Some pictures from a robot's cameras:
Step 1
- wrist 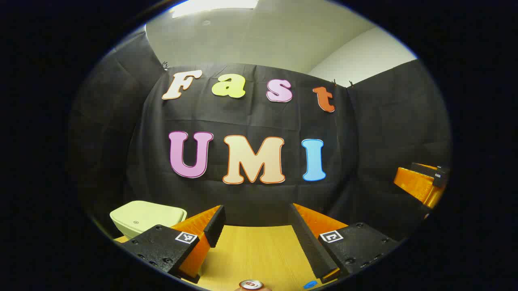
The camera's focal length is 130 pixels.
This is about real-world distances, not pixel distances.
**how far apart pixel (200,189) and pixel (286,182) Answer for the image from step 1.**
19 inches

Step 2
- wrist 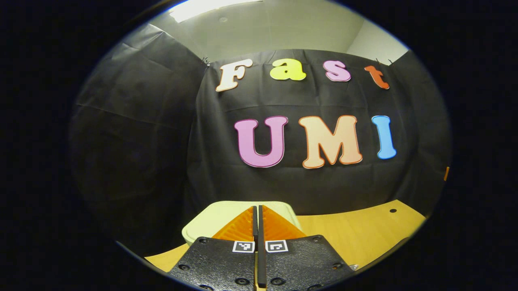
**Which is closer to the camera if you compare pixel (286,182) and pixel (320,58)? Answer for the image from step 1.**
Pixel (286,182)

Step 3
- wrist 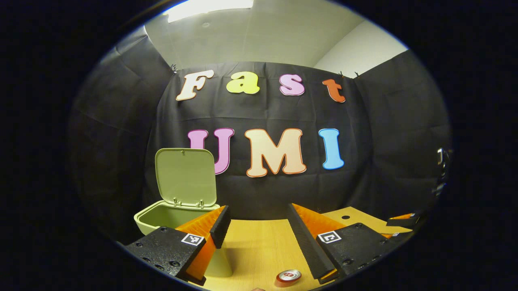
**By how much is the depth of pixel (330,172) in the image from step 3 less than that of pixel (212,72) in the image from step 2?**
5 inches

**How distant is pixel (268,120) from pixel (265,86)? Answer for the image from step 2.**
10 inches

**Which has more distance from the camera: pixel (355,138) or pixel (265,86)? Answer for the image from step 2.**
Pixel (265,86)

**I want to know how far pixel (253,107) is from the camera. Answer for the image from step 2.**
28 inches

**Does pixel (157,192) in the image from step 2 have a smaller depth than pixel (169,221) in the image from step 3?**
No

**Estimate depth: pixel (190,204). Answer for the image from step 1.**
25 inches

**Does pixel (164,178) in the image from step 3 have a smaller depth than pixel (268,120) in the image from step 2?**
Yes

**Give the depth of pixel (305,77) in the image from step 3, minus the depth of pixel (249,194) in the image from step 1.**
5 inches

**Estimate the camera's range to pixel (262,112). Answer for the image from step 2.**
27 inches

